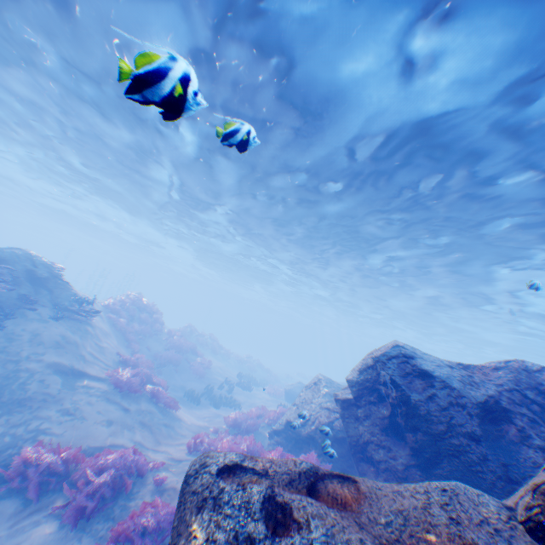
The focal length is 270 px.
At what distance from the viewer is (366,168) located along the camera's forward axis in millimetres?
12188

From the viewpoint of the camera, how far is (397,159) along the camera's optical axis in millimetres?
11164

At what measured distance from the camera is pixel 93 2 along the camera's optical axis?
881cm

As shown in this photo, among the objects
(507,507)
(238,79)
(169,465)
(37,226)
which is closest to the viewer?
(507,507)

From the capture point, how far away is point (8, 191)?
39.2 meters

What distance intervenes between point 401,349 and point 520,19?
796cm

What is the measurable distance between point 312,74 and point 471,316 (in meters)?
29.2

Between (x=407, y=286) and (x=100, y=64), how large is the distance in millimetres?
26156

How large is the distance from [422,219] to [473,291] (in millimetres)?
11599

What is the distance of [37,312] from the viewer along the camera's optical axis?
38.5ft

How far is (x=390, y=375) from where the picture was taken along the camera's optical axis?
241 inches

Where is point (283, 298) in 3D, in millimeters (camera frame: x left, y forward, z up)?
(-2153, 55125, -5254)

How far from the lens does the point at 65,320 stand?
12.7m

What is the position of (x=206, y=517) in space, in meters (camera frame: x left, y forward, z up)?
(0.70, 2.91, -2.61)

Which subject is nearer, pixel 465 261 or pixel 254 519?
pixel 254 519

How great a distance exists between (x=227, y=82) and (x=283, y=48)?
268cm

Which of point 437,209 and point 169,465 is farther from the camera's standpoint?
point 437,209

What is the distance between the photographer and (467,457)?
505 centimetres

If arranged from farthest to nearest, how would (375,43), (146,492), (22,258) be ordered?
(22,258)
(375,43)
(146,492)

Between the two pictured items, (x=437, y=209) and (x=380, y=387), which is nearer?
(x=380, y=387)

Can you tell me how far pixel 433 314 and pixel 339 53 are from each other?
3136 cm

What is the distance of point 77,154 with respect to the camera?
20.2 meters

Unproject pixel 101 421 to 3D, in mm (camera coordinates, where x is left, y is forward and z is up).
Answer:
(5678, 9062, -4970)
